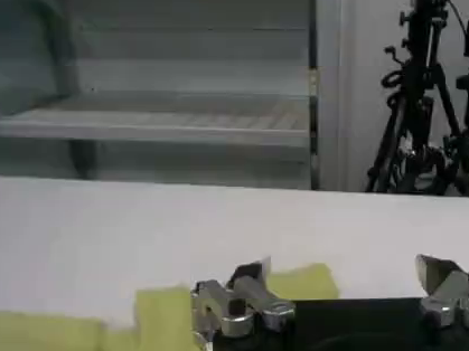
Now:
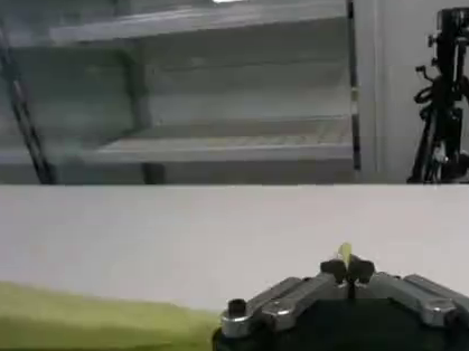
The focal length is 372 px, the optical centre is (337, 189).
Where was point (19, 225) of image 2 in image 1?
out of view
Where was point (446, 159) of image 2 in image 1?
[412, 152]
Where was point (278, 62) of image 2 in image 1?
[230, 29]
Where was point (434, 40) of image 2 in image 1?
[406, 19]
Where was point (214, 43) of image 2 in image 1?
[155, 1]
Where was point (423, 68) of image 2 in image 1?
[393, 49]
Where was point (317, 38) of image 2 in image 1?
[276, 5]
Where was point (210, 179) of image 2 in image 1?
[150, 158]
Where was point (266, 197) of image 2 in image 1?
[192, 204]
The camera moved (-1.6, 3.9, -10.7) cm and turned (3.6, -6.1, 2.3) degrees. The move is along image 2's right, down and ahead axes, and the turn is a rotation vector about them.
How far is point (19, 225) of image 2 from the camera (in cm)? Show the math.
In image 1: out of view, so can't triangulate
Depth by eye ≈ 53.2 cm
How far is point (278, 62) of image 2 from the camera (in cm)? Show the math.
In image 1: (230, 29)
Lens distortion: small
Without the rotation = (230, 29) rotated by (-3.6, 6.1, -2.3) degrees = (268, 63)
Disparity in x = 268 - 278 = -10 px
Pixels from centre = 268 - 337 = -69 px
Depth = (focal length · move right - pixels from centre · move ahead) / disparity = (372 · (-1.6) - (-69) · (-10.7)) / (-10) = (-595.2 - 738.3) / (-10) = -1333.5 / (-10) = 133.3 cm
